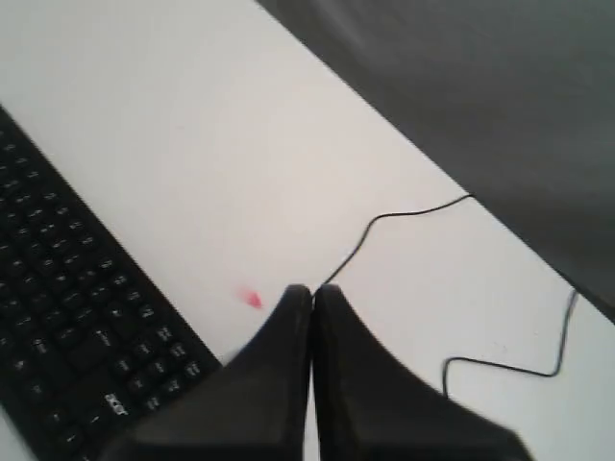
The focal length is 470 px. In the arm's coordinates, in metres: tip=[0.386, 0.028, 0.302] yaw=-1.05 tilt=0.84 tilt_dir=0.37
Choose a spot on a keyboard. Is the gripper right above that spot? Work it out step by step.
Keyboard: at (99, 352)
Going straight down, the gripper lands at: (232, 420)
Offset right in the image ~ -0.111 m
Offset up in the image ~ 0.046 m
Image right, in the arm's axes = (cos(yaw), sin(yaw)) = (cos(-1.05), sin(-1.05)) = (0.498, -0.867)
Image up, in the arm's axes = (-sin(yaw), cos(yaw)) = (0.867, 0.498)
Move = offset right * image right + offset up * image up = -0.111 * (0.498, -0.867) + 0.046 * (0.867, 0.498) = (-0.015, 0.119) m
New position = tip + move = (0.386, 0.028) + (-0.015, 0.119) = (0.371, 0.147) m
Length of the move = sqrt((-0.015)**2 + 0.119**2) = 0.120 m
Lined up (within 0.02 m)? 0.120 >= 0.02, so no
